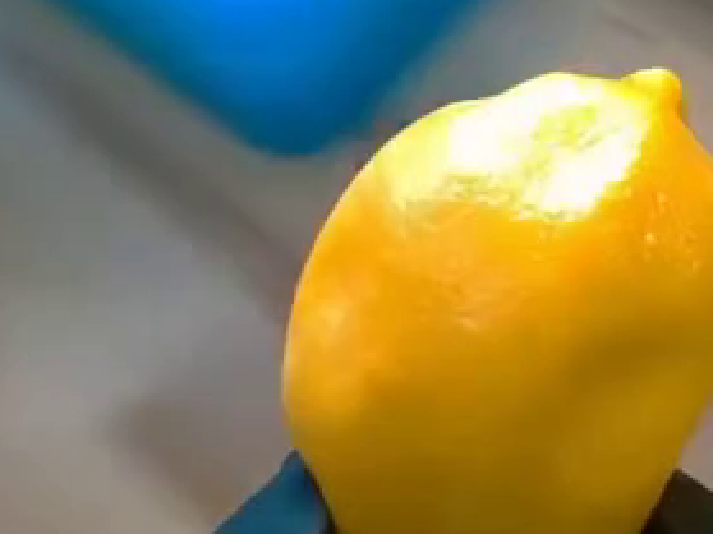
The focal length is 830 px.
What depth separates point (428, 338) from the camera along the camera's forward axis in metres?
0.074

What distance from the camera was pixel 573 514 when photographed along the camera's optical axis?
74 millimetres

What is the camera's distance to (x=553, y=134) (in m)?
0.080

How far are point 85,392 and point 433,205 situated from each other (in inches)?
5.08

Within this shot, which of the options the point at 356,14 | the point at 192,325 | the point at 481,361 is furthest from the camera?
the point at 192,325

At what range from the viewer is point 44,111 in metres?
0.216

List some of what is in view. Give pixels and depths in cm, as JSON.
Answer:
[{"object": "yellow lemon", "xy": [522, 348], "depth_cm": 7.1}]

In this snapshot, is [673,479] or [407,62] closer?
[673,479]

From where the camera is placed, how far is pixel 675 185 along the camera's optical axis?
0.252ft

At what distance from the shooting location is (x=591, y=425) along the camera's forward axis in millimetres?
72

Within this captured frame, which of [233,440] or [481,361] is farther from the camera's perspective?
[233,440]

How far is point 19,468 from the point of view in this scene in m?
0.178

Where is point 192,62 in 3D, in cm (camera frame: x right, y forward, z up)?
(-3.2, 16.8, 4.0)

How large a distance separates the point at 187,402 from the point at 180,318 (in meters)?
0.020

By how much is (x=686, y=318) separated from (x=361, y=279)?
0.030 metres

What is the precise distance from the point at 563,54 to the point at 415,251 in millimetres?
145

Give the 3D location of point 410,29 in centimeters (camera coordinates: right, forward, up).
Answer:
(1.2, 18.5, 5.1)

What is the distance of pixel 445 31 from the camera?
20.5 cm
